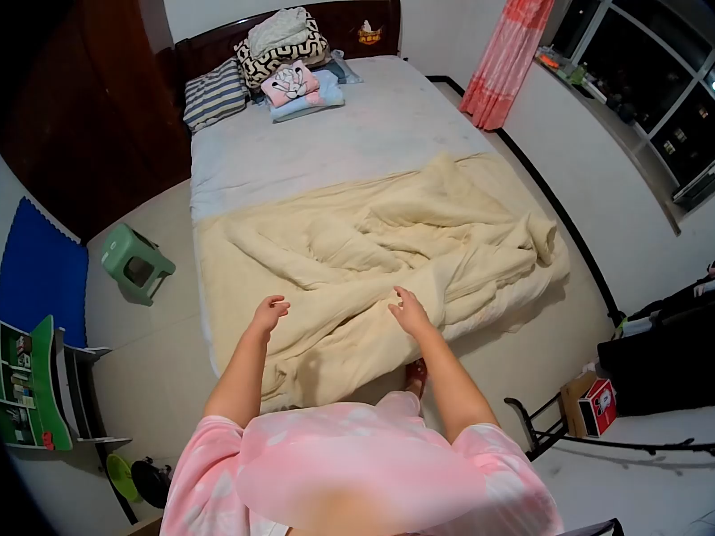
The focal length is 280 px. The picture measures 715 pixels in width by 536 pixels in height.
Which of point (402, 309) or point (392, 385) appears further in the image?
point (392, 385)

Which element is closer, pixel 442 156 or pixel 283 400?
pixel 283 400

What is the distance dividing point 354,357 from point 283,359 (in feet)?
0.852

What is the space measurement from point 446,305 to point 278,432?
32.83 inches

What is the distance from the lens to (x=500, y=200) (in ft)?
4.067

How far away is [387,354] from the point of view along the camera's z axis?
935 mm

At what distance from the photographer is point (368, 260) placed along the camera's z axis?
110.4 centimetres

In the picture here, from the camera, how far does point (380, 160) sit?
1.383m

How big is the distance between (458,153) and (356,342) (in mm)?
1192

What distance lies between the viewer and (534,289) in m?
1.134

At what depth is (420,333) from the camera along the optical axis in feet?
1.813

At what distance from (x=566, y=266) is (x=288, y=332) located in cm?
142.2

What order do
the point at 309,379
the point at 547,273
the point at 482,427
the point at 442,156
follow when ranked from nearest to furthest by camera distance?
1. the point at 482,427
2. the point at 309,379
3. the point at 547,273
4. the point at 442,156

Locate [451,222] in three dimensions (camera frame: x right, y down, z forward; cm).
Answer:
(41.9, -20.6, 117.4)

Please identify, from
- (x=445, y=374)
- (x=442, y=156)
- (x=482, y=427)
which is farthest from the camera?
(x=442, y=156)

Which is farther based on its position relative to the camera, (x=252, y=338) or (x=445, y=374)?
(x=252, y=338)

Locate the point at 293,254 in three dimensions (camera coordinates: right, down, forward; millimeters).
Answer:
(-263, -58, 1101)

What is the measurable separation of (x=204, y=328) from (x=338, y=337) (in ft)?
2.034

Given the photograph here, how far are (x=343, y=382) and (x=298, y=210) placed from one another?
762 millimetres

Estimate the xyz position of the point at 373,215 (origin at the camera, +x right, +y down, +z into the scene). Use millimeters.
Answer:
(66, -228, 1167)

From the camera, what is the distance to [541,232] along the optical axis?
3.250 feet

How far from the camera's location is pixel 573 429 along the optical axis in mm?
968

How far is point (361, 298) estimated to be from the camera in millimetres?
1021
